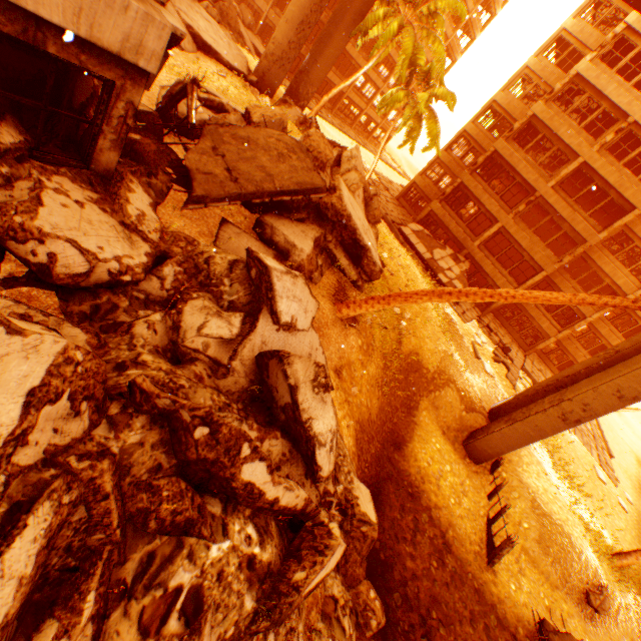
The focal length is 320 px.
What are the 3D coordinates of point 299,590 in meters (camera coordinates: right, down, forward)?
(-0.23, 3.01, 3.57)

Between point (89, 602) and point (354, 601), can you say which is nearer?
point (89, 602)

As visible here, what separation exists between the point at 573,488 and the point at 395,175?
140 ft

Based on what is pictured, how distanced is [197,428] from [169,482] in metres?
0.61

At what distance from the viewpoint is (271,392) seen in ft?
17.6

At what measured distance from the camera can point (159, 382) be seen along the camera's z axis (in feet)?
13.0

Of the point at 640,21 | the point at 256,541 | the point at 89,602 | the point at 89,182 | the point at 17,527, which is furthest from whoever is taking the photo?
the point at 640,21

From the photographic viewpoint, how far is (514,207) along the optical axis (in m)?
24.4

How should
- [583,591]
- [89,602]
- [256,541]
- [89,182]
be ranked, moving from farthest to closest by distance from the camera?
[583,591] > [89,182] > [256,541] > [89,602]

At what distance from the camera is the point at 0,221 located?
3768 millimetres

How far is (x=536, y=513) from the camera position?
48.4 feet

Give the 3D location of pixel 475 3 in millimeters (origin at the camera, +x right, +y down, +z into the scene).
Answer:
(18422, -37739, 38156)

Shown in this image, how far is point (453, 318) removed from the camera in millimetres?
21453

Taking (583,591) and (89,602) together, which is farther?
(583,591)

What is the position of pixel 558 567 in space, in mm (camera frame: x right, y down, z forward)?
(10008, 10387, 13484)

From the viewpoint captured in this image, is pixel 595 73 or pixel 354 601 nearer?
pixel 354 601

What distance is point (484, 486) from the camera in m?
14.7

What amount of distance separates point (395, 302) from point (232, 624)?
23.0 ft

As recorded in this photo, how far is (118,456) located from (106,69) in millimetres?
5145

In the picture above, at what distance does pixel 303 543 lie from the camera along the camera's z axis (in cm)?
407

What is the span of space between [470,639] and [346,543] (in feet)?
27.1

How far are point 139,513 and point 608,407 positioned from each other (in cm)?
1554

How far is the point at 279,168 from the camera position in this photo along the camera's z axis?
8344mm
